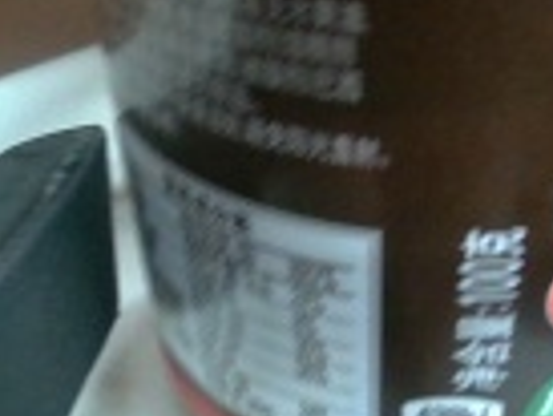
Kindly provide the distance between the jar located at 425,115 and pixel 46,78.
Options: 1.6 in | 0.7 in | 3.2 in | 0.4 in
3.2 in
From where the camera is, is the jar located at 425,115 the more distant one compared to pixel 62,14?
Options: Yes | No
No
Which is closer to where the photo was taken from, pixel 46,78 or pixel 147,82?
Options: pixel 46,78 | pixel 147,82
pixel 147,82
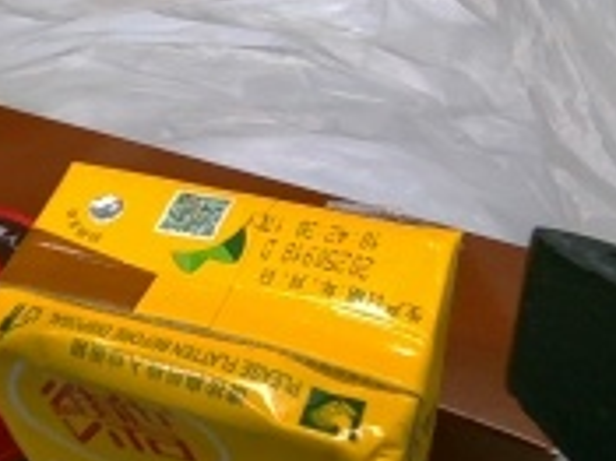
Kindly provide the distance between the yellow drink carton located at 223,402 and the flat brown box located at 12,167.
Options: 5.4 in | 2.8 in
5.4 in
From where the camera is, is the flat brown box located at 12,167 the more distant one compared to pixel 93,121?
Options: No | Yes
No
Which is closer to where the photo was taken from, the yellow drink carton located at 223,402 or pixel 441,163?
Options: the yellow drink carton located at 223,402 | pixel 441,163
the yellow drink carton located at 223,402
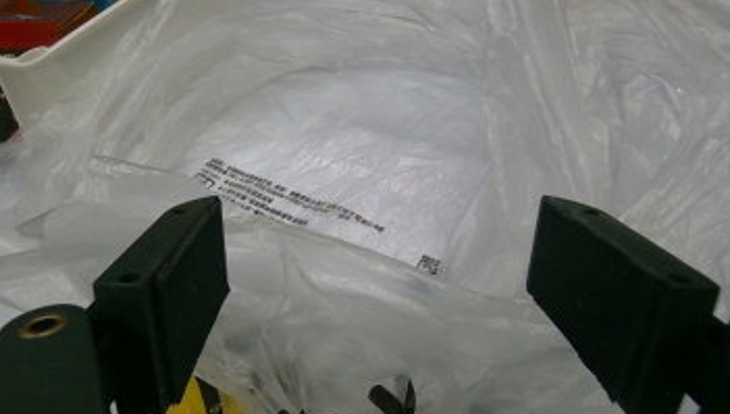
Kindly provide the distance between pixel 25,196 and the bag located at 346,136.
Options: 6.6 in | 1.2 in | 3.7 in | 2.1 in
6.6 in
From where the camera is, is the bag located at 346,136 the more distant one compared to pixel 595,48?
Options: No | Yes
Yes
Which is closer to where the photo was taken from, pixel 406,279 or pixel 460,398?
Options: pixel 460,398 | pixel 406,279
pixel 406,279
